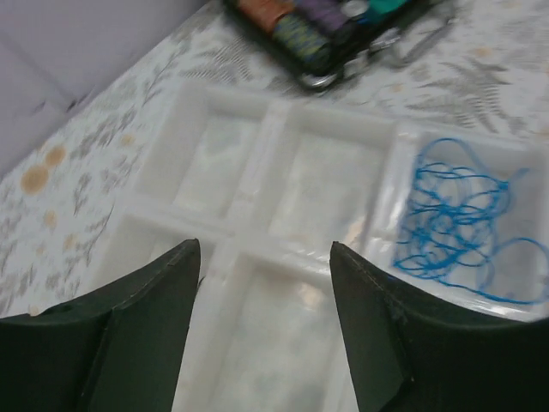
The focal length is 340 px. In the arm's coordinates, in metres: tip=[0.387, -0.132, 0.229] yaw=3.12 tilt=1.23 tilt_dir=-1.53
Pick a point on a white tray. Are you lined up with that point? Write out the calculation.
White tray: at (268, 178)
Spot straight below the gripper: (301, 295)
Offset right in the image ≈ -0.023 m
Offset up in the image ≈ 0.102 m
Image right, in the arm's axes = (cos(yaw), sin(yaw)) = (cos(3.12), sin(3.12)) = (-1.000, 0.022)
Image up, in the arm's axes = (-sin(yaw), cos(yaw)) = (-0.022, -1.000)
Move = offset right × image right + offset up × image up = -0.023 × (-1.000, 0.022) + 0.102 × (-0.022, -1.000) = (0.021, -0.103) m
Target = tip + move = (0.387, -0.132) + (0.021, -0.103) = (0.408, -0.235) m
Distance to move = √(0.021² + (-0.103)²) = 0.105 m
Lined up (within 0.02 m)? 0.105 ≥ 0.02, so no
